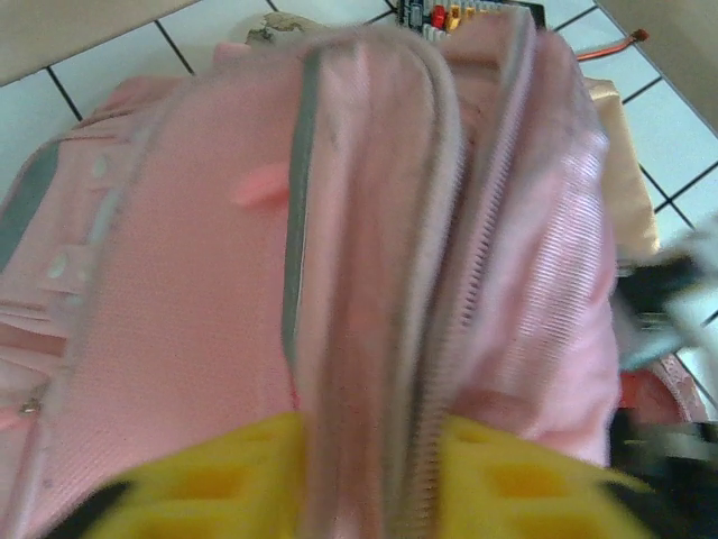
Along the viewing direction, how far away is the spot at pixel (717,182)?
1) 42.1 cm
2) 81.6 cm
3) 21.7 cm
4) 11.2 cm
1) 42.1 cm
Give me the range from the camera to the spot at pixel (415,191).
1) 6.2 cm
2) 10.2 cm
2) 10.2 cm
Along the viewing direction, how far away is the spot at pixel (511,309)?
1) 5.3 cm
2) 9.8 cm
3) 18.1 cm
2) 9.8 cm
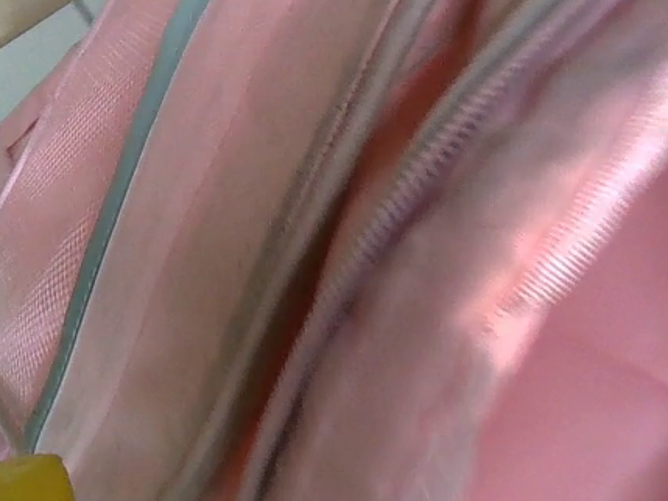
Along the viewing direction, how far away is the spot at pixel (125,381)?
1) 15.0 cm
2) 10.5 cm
1) 15.0 cm
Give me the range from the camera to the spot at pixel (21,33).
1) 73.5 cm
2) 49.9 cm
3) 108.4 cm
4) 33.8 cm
2) 49.9 cm
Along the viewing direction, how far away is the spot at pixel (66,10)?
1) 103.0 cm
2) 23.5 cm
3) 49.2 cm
3) 49.2 cm
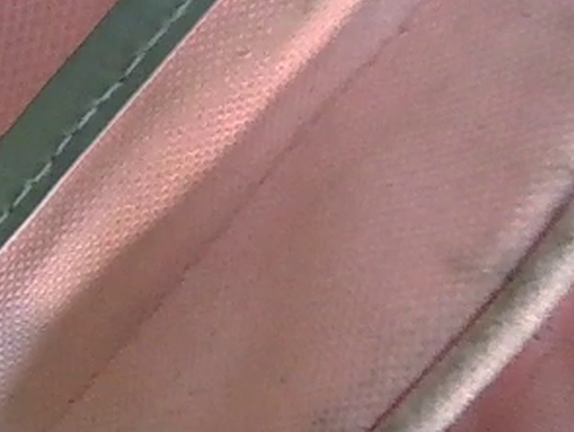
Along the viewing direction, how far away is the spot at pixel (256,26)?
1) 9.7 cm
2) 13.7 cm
1) 9.7 cm
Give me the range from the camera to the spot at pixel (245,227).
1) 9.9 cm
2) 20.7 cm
1) 9.9 cm
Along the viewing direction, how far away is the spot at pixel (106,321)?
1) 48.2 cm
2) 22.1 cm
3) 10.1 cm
3) 10.1 cm
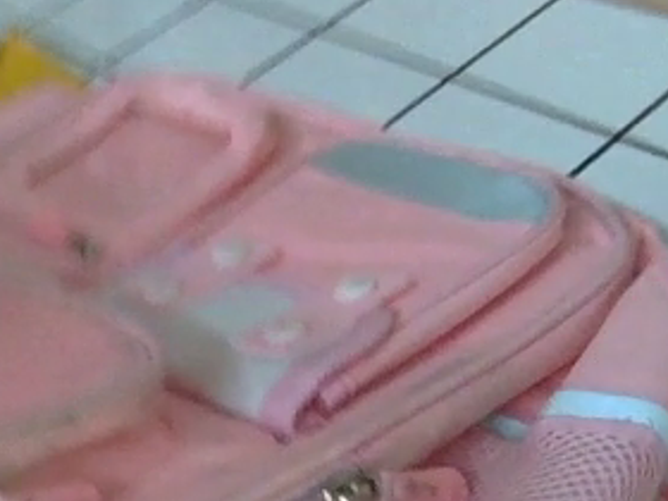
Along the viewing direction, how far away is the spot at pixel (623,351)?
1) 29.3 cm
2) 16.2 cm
1) 29.3 cm
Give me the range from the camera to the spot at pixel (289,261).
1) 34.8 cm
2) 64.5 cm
1) 34.8 cm
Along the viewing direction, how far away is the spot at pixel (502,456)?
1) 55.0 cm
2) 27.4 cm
2) 27.4 cm
